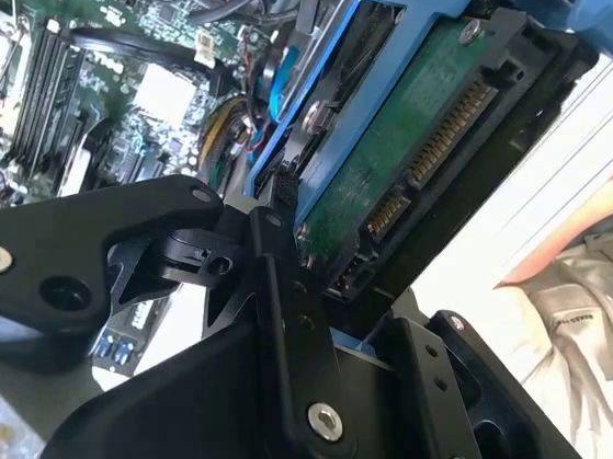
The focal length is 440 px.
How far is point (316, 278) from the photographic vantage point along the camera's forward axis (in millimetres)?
96

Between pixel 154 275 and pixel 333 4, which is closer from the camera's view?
pixel 154 275

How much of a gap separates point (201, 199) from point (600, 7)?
0.288 ft

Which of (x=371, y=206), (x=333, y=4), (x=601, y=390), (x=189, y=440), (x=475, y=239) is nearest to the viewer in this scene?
(x=189, y=440)

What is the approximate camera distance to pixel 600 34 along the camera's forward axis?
7.8 cm

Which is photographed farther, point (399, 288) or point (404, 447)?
point (399, 288)

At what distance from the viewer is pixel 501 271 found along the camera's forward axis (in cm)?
54.2

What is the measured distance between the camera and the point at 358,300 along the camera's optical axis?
0.360ft

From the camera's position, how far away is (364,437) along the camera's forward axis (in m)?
0.07

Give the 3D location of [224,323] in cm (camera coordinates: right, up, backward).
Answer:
(-2.0, -2.2, -10.2)

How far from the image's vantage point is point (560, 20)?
0.291 feet

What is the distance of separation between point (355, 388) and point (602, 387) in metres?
0.65

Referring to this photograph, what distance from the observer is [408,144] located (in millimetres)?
101

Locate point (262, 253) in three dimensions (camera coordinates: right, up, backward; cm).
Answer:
(-1.0, -0.5, -9.6)

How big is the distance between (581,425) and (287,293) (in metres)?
0.69

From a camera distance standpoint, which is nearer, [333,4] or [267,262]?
[267,262]

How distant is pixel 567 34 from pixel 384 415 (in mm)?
79

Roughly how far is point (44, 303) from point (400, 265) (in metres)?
0.07

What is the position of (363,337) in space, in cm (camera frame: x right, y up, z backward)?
(1.5, -2.8, -11.3)

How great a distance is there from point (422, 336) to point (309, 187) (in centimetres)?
5.9

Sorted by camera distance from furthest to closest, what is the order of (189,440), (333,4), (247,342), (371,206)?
(333,4), (371,206), (247,342), (189,440)

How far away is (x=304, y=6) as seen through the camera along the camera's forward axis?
17.7cm

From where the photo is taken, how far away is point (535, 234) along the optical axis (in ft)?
1.69
